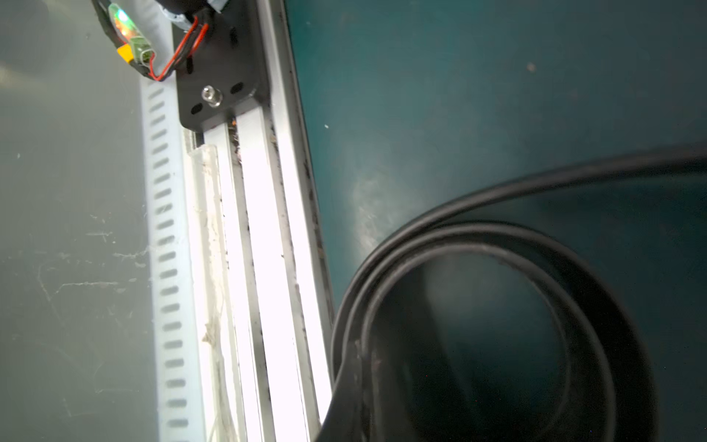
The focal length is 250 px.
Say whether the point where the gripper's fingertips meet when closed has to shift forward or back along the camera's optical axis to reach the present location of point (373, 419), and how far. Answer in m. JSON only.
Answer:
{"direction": "back", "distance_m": 0.032}

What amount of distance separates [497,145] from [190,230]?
20.0cm

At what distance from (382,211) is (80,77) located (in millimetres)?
341

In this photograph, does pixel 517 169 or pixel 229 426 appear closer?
pixel 517 169

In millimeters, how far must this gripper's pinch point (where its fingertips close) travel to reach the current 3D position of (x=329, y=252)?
62

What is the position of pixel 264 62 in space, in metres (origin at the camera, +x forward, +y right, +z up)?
(0.165, -0.060, 0.097)

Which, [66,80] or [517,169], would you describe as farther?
[66,80]

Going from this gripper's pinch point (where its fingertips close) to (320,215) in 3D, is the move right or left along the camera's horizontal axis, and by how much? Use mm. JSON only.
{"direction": "left", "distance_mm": 21}

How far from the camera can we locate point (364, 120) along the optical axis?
0.147 metres

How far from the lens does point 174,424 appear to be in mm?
162

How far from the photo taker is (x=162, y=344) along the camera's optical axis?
0.173m

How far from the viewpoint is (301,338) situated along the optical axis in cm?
14.2

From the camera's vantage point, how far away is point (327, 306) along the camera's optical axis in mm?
142

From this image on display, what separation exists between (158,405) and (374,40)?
26.4 centimetres

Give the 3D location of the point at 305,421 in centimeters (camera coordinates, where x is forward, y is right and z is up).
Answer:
(13.5, -2.7, -10.4)

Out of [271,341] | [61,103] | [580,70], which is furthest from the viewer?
[61,103]

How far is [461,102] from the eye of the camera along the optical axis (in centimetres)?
13.1

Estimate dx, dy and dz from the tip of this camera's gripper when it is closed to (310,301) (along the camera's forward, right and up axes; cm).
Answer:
(4.8, -2.6, 0.6)

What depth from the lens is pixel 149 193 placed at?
0.195 meters

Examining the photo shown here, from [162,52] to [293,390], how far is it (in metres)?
0.264

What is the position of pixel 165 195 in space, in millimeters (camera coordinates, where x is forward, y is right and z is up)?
(189, -146, 17)

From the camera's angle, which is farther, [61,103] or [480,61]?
[61,103]

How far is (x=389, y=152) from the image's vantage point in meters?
0.140

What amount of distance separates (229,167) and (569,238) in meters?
0.196

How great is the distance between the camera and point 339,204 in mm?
147

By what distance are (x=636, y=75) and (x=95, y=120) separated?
1.273ft

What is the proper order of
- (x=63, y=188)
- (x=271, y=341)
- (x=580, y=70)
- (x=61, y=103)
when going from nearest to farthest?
(x=580, y=70) → (x=271, y=341) → (x=63, y=188) → (x=61, y=103)
